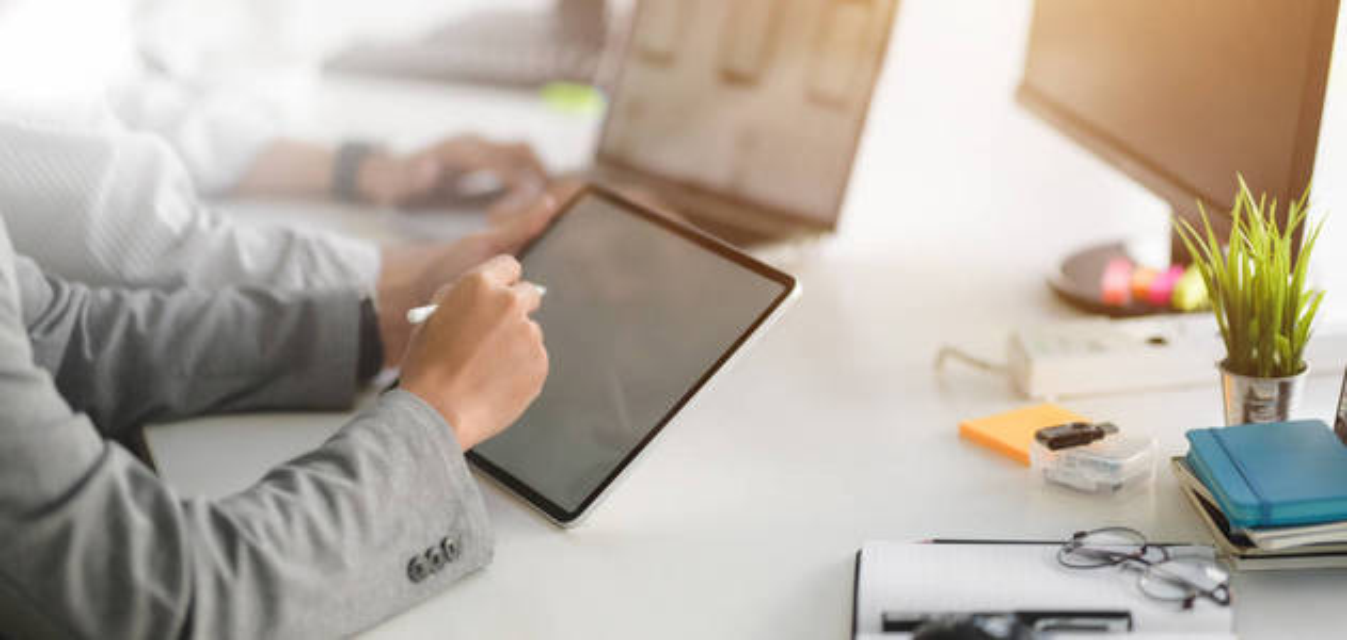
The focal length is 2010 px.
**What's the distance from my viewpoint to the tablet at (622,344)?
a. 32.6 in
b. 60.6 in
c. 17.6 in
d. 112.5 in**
b.

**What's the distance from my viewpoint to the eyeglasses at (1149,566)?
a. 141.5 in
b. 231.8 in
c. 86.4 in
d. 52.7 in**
d.

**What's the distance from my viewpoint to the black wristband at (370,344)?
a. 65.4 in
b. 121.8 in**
a.

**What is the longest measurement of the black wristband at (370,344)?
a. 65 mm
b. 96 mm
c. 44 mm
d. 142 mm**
a.

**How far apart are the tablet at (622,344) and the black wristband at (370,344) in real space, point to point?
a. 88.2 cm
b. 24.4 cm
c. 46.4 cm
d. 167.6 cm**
b.

